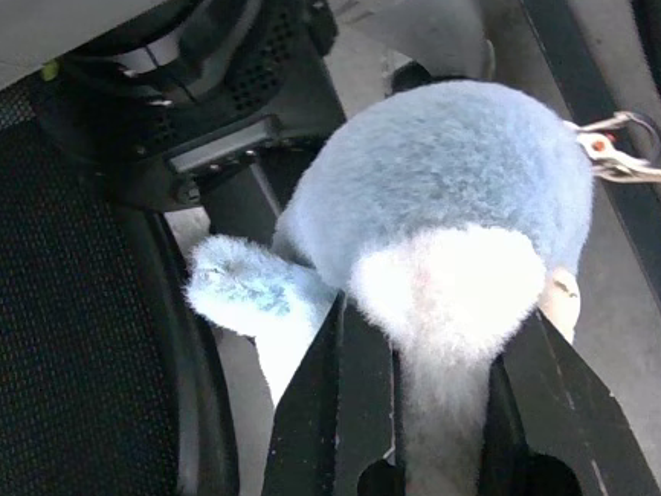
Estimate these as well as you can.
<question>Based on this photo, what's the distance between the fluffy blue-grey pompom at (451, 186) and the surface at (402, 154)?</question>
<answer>about 0.8 cm</answer>
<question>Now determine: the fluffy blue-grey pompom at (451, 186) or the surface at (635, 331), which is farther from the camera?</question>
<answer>the surface at (635, 331)</answer>
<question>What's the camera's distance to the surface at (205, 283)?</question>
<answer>about 9.2 cm</answer>
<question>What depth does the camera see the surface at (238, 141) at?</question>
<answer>about 22.3 cm</answer>
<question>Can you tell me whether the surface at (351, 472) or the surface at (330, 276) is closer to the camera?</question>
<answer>the surface at (351, 472)</answer>
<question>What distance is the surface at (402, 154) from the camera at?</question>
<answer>about 8.0 cm</answer>
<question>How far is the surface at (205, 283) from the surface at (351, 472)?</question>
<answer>about 4.0 cm</answer>
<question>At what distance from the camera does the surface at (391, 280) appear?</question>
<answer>about 7.5 cm</answer>
